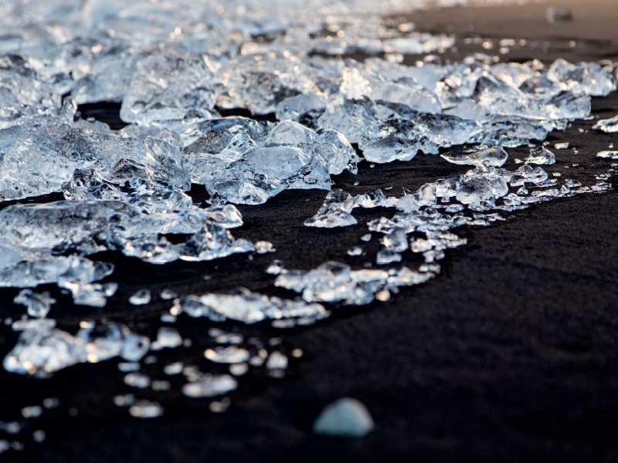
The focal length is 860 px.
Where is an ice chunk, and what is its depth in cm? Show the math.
Pixel: (71, 349)
Endpoints: (5, 358), (148, 339)
Size in the image = √((148 - 5)² + (358 - 339)²) = 144 px
Actual size ≈ 17.0 cm
Distance from the camera = focal length × actual size / size in the image = 860 × 17.0 / 144 = 101.5 cm
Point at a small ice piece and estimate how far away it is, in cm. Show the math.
Pixel: (479, 157)
Endpoints: (440, 157), (507, 156)
Size in the image = √((507 - 440)² + (157 - 156)²) = 67 px
Actual size ≈ 13.3 cm
Distance from the camera = focal length × actual size / size in the image = 860 × 13.3 / 67 = 170.7 cm
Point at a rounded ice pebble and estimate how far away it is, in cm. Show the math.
Pixel: (344, 420)
Endpoints: (314, 423), (372, 418)
Size in the image = √((372 - 314)² + (423 - 418)²) = 58 px
Actual size ≈ 6.2 cm
Distance from the camera = focal length × actual size / size in the image = 860 × 6.2 / 58 = 91.9 cm
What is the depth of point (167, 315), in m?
1.08
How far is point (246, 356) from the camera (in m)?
1.00
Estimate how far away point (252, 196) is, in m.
1.48
